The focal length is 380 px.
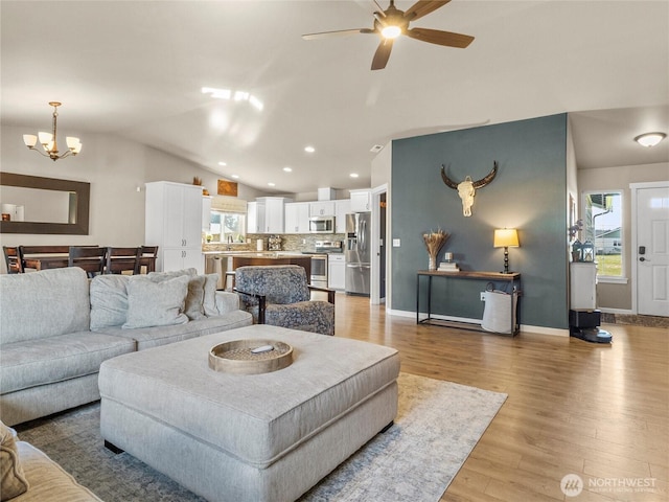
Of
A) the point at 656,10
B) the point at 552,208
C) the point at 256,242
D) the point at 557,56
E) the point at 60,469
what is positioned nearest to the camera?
the point at 60,469

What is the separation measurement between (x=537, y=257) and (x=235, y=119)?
453 centimetres

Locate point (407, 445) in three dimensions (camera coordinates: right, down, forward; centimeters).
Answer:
(39, 104, 206)

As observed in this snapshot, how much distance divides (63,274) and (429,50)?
358 centimetres

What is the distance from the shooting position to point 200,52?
378 centimetres

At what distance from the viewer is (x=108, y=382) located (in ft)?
6.27

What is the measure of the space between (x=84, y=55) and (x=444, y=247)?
469 centimetres

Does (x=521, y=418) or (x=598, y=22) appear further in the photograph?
(x=598, y=22)

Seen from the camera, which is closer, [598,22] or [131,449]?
[131,449]

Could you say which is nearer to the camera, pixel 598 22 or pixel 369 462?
pixel 369 462

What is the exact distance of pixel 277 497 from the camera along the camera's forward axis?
1438 mm

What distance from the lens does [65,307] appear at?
8.81 feet

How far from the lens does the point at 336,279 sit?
28.5ft

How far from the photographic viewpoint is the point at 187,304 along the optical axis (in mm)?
3234

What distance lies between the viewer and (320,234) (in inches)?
373

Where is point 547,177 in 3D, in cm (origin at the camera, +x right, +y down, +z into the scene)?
(256, -89, 462)

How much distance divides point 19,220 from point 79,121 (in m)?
1.70

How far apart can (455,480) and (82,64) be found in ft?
15.8

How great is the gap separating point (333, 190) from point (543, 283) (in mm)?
5479

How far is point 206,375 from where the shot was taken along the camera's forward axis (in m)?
1.75

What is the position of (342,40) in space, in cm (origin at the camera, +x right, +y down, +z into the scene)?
(7, -193, 352)

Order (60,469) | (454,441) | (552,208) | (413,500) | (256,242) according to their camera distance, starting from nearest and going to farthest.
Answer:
1. (60,469)
2. (413,500)
3. (454,441)
4. (552,208)
5. (256,242)

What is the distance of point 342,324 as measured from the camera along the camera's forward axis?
5172 mm
